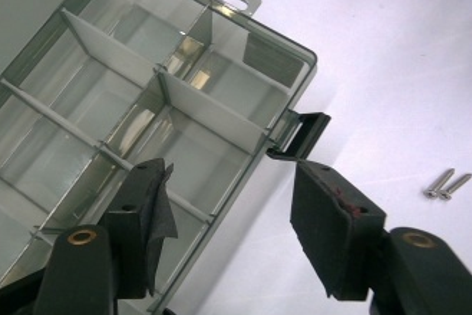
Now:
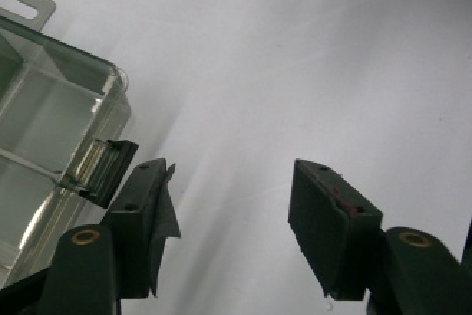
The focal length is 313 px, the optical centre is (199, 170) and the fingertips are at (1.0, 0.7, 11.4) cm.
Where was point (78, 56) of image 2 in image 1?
[282, 43]
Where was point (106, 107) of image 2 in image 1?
[299, 85]
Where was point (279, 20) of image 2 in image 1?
[426, 33]
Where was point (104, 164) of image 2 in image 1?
[290, 130]
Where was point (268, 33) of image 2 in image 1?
[415, 43]
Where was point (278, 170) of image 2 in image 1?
[410, 161]
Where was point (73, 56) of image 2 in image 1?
[277, 43]
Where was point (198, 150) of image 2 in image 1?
[344, 135]
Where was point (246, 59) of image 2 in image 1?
[392, 64]
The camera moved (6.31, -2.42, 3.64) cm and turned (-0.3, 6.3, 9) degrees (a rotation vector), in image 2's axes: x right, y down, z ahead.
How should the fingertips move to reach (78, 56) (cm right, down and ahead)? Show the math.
Match in image 1: (282, 43)
Lens distortion: small
With the camera's turn undone = (282, 43) rotated by (0.3, -6.3, -9) degrees = (226, 35)
Parallax in x = 226 - 78 = 148 px
Pixels from centre = 226 - 199 = 27 px
Depth = (focal length * move right - pixels from centre * move ahead) / parallax = (313 * 6.31 - 27 * 3.64) / 148 = (1975.03 - 98.28) / 148 = 1876.75 / 148 = 12.7 cm
Right of the camera = (x - centre x) * depth / focal length = (78 - 199) * 12.7 / 313 = -4.9 cm
Down from the camera = (y - centre y) * depth / focal length = (56 - 170) * 12.7 / 313 = -4.6 cm
Offset = (right, down, depth) - fingertips = (-4.9, -4.6, 12.7) - (1.0, 0.7, 11.4) = (-5.9, -5.3, 1.3) cm
Between the fingers? no
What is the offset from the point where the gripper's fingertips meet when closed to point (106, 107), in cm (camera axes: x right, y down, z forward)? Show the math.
Match in image 1: (299, 85)
Lens distortion: small
With the camera's turn undone = (299, 85) rotated by (0.3, -6.3, -9) degrees = (248, 74)
Parallax in x = 248 - 106 = 142 px
Pixels from centre = 248 - 199 = 49 px
Depth = (focal length * move right - pixels from centre * move ahead) / parallax = (313 * 6.31 - 49 * 3.64) / 142 = (1975.03 - 178.36) / 142 = 1796.67 / 142 = 12.7 cm
Right of the camera = (x - centre x) * depth / focal length = (106 - 199) * 12.7 / 313 = -3.8 cm
Down from the camera = (y - centre y) * depth / focal length = (107 - 170) * 12.7 / 313 = -2.6 cm
Offset = (right, down, depth) - fingertips = (-3.8, -2.6, 12.7) - (1.0, 0.7, 11.4) = (-4.8, -3.3, 1.3) cm
Between the fingers? no
